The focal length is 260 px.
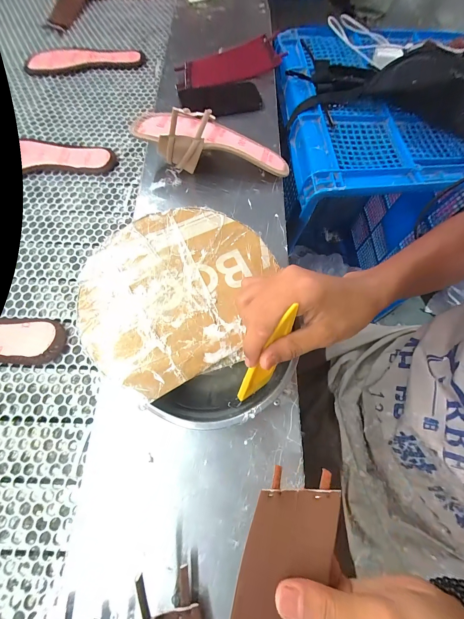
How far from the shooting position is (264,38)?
0.51m

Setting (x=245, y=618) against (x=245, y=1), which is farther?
(x=245, y=1)

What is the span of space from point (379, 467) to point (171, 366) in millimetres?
337

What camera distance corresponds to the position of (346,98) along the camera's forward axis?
1.763 feet

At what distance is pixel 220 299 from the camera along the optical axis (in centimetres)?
29.3

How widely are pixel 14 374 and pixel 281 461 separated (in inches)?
14.13

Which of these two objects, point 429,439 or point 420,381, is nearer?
point 429,439

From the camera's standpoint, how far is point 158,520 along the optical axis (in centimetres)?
28.0

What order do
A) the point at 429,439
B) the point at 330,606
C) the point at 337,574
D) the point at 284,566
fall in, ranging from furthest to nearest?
the point at 429,439 > the point at 337,574 > the point at 284,566 > the point at 330,606

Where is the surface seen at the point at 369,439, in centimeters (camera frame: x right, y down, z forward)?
(20.1, 19.0, 38.6)

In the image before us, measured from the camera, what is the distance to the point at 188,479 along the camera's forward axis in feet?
0.95

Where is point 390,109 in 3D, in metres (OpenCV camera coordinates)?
(0.319, -0.402, 0.531)

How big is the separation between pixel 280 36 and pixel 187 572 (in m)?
0.94

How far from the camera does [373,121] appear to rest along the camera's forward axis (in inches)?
21.05

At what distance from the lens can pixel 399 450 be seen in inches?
12.75

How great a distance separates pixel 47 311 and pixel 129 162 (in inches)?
11.99

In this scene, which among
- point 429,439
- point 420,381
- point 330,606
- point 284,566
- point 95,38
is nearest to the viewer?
point 330,606

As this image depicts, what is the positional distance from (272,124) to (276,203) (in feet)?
0.65

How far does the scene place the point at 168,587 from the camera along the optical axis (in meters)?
0.26

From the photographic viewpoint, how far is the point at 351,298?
0.753 feet

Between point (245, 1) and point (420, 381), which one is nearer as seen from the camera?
point (420, 381)

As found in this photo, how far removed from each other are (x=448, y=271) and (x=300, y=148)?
1.145 feet

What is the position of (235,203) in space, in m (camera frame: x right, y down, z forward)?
(0.006, -0.174, 0.433)
